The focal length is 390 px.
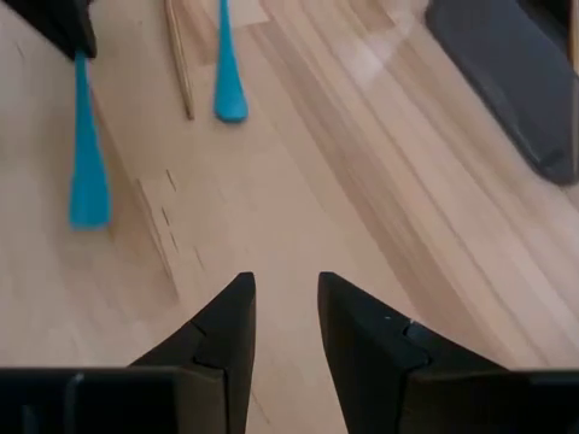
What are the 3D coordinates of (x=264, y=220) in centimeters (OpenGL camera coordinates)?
(-1.4, -0.2, -21.4)

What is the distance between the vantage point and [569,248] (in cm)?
25.6

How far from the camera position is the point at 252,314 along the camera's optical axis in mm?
86

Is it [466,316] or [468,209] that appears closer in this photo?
[466,316]

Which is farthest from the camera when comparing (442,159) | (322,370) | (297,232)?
(442,159)

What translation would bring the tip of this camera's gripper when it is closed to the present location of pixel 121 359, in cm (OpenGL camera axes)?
(-7.6, -4.4, -5.8)

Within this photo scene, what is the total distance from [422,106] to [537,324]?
0.153 meters

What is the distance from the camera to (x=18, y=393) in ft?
0.107

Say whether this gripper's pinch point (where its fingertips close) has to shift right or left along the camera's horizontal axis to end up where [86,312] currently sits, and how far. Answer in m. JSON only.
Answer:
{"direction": "left", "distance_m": 0.094}

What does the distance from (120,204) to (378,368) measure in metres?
0.167

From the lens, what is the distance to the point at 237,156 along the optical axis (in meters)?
0.228

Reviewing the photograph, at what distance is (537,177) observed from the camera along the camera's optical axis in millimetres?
276

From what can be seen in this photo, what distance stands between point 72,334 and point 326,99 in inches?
7.95

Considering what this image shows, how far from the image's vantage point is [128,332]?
0.173 m

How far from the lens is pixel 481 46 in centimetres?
28.5

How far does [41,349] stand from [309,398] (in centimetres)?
12.1

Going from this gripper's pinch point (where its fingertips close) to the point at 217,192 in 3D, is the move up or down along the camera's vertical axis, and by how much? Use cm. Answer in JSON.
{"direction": "up", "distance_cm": 3.3}

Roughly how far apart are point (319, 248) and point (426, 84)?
0.524ft

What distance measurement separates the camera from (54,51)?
229mm

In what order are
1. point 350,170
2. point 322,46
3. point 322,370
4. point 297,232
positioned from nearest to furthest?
1. point 322,370
2. point 297,232
3. point 350,170
4. point 322,46

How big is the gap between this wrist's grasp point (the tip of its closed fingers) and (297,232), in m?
0.107

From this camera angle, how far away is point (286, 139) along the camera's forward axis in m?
0.241

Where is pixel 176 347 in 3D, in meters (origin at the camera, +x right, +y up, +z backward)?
(-0.018, -0.021, -0.062)

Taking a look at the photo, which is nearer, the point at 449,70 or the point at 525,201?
the point at 525,201

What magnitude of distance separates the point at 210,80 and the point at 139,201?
3.79 inches

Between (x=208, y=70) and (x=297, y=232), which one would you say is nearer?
(x=297, y=232)

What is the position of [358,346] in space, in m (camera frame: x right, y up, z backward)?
(0.014, -0.026, -0.079)
